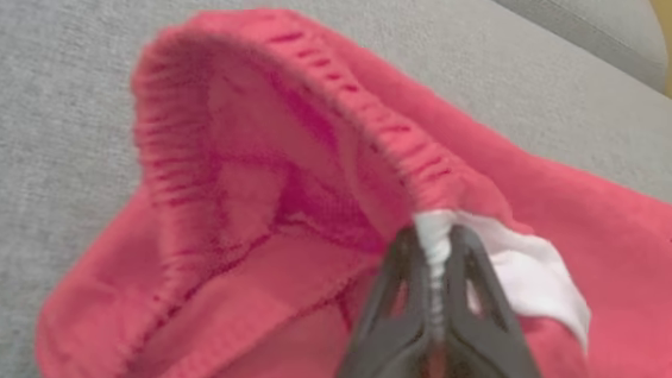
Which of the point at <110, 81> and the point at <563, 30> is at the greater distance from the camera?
point at <563, 30>
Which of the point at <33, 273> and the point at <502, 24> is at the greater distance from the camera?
point at <502, 24>
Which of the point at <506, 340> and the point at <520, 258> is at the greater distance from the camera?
point at <520, 258>
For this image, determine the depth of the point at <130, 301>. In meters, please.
0.122
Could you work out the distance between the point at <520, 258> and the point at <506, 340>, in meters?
0.033
